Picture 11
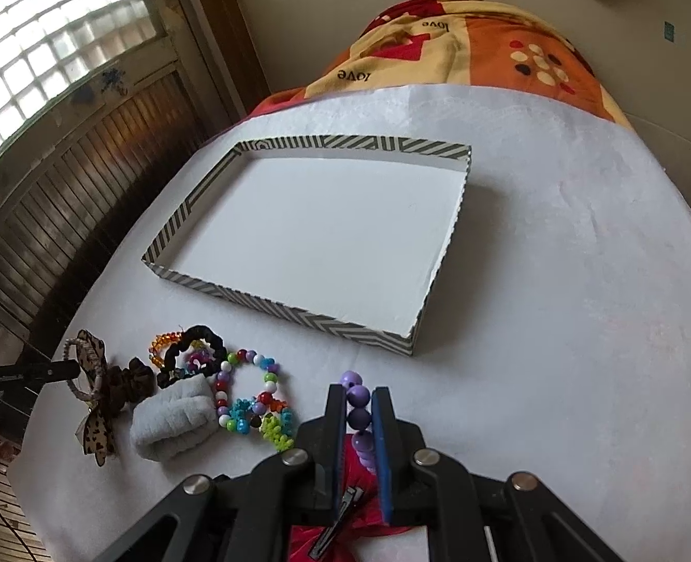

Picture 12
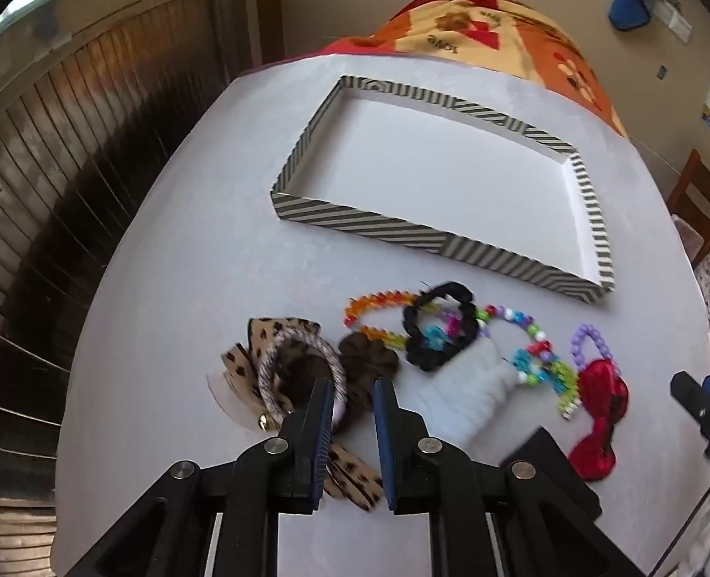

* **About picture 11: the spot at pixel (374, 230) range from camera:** 306 mm
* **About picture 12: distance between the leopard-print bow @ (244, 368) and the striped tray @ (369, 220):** 143 mm
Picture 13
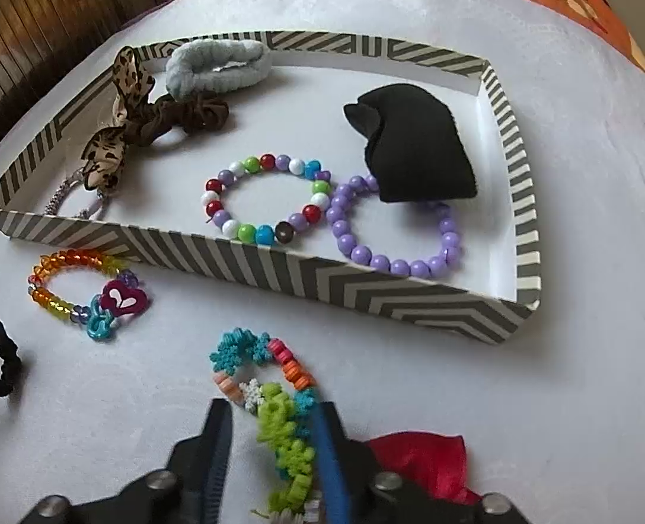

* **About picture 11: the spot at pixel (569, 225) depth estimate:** 264 mm
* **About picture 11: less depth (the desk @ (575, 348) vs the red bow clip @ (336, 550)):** The red bow clip
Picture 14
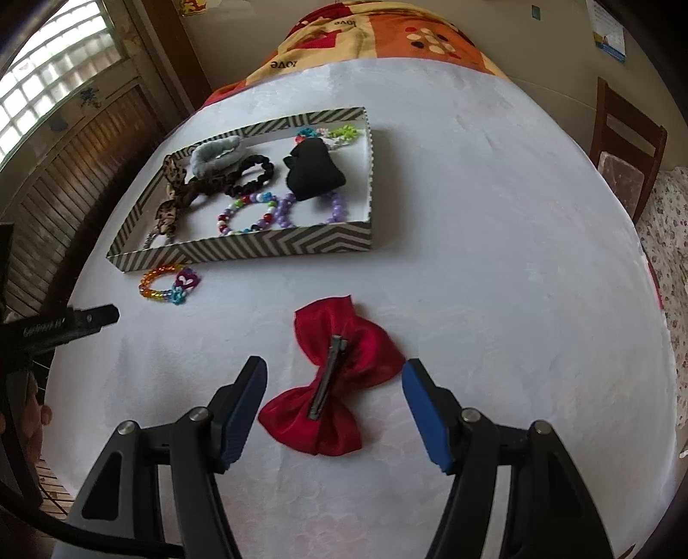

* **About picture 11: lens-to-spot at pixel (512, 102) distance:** 330 mm
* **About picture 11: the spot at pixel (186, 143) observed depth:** 636 mm
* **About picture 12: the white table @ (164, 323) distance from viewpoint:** 211 mm
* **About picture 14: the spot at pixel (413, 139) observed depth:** 286 mm
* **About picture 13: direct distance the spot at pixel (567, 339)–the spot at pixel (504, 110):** 143 mm
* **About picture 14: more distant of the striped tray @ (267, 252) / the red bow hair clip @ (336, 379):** The striped tray
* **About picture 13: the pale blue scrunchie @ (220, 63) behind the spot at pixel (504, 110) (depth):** 42 mm
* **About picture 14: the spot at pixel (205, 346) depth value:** 199 mm
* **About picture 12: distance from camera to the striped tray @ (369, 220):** 237 mm
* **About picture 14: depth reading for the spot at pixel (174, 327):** 214 mm
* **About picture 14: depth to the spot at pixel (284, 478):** 143 mm
